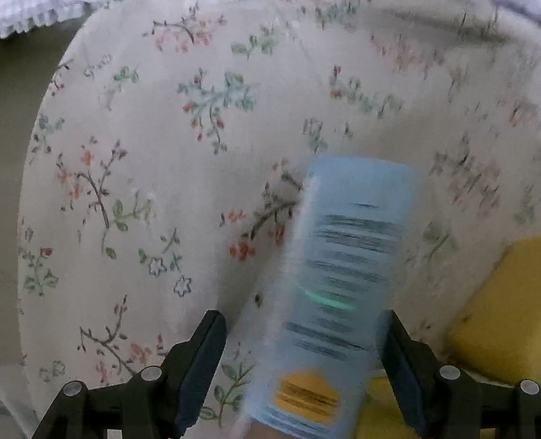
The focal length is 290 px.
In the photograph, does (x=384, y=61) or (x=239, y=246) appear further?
(x=384, y=61)

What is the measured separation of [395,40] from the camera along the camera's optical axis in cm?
16.3

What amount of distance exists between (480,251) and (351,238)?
4.22 inches

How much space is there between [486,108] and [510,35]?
7.7 cm

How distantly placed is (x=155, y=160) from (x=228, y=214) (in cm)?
5.0

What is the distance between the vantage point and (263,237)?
0.432 feet

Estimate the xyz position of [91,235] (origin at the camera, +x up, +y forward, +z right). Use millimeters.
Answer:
(-6, 133, -95)

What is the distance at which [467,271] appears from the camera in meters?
0.131

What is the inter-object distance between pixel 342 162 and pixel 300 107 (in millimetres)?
67

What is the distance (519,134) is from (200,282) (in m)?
0.240

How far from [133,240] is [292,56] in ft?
0.444

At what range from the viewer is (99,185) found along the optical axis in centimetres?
13.9

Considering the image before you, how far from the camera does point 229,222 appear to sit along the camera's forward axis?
0.133 metres

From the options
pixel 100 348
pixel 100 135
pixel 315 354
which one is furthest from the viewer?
pixel 100 135

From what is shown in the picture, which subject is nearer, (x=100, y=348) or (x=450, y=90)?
(x=100, y=348)

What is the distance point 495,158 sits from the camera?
0.148 metres

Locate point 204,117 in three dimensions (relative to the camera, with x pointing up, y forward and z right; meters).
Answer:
(0.054, 0.145, -0.035)

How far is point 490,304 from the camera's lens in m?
0.110

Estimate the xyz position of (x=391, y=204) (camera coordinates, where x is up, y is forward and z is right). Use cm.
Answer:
(0.5, 8.4, 3.7)

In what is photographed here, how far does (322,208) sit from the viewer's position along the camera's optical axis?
0.091 metres

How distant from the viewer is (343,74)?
154mm

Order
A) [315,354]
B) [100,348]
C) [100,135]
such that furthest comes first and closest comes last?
[100,135]
[100,348]
[315,354]
